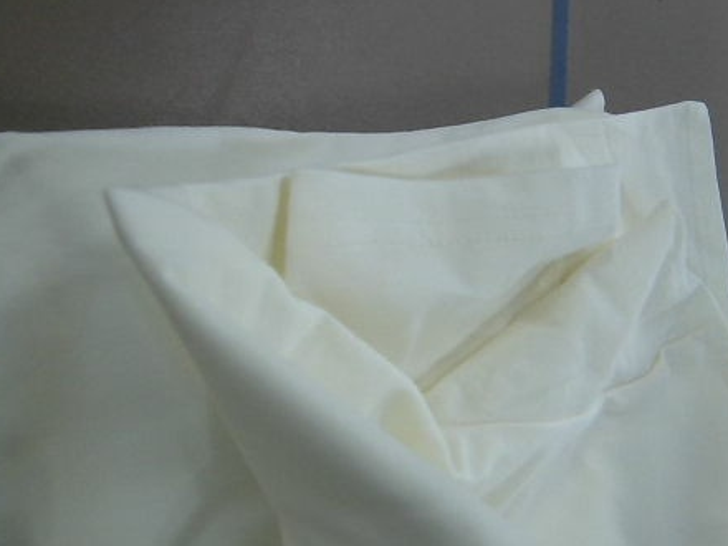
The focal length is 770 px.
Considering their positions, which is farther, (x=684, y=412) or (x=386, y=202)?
(x=684, y=412)

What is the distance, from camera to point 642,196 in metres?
0.30

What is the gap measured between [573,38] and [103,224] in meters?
0.23

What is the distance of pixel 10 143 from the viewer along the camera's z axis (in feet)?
0.57

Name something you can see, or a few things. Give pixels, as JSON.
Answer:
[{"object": "shirt", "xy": [401, 409]}]

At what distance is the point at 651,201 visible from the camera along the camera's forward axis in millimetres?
304

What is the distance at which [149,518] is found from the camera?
0.18 m

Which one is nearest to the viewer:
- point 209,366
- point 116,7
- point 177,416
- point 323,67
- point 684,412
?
point 209,366

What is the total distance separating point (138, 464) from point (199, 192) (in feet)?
0.22

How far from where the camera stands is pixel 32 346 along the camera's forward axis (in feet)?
0.56

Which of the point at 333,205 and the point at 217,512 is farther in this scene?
the point at 333,205

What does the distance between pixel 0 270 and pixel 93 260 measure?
2.0cm

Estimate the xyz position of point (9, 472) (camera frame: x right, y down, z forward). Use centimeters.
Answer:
(-7.7, 4.3, 16.5)

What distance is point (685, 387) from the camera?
32.0 centimetres

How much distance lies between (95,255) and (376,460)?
8.0cm

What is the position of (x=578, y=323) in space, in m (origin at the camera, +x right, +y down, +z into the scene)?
(0.072, 0.017, 0.261)

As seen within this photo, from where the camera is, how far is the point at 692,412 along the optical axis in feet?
1.05

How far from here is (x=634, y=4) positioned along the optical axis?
1.207 ft
